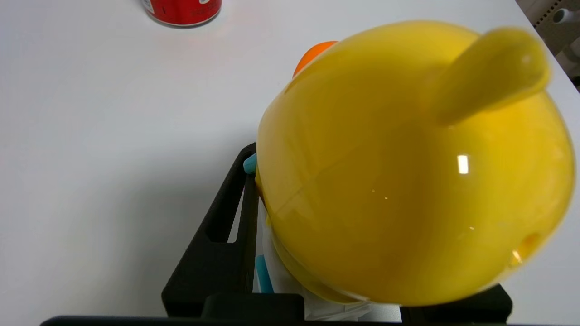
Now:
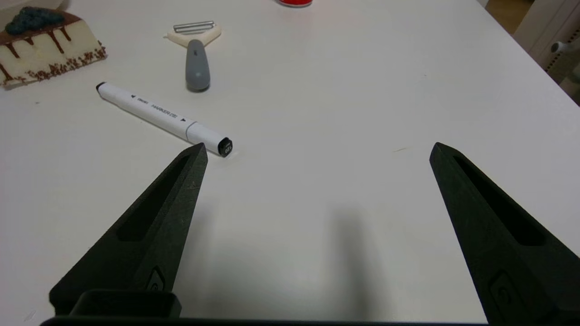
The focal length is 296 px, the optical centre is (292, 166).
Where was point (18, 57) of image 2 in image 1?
out of view
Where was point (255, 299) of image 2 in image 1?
out of view
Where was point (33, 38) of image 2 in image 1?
out of view
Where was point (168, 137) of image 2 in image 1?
out of view
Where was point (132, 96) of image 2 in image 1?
out of view
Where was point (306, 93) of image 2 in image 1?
out of view
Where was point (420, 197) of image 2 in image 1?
out of view
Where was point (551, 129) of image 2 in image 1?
out of view
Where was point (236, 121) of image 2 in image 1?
out of view
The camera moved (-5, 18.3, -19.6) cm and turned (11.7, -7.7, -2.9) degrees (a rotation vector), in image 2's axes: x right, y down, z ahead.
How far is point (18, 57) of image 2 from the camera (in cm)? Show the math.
In image 1: out of view, so can't triangulate
Estimated depth ≈ 27.4 cm
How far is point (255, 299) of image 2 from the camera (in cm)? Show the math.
In image 1: out of view, so can't triangulate
Estimated depth ≈ 16.2 cm
